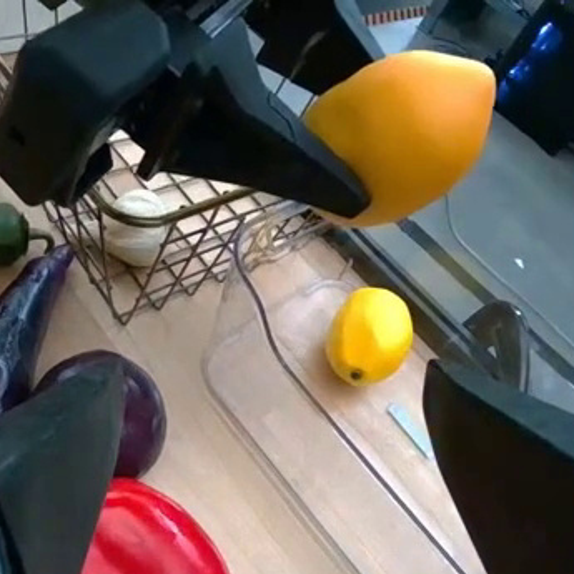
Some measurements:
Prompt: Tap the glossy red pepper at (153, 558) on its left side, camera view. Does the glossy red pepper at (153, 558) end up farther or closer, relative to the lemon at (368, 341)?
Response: Closer

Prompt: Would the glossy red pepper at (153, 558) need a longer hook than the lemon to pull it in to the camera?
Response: No

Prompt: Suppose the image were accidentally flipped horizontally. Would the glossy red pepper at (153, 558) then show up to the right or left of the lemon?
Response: Right

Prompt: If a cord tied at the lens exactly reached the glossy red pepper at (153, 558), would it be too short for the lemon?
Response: Yes

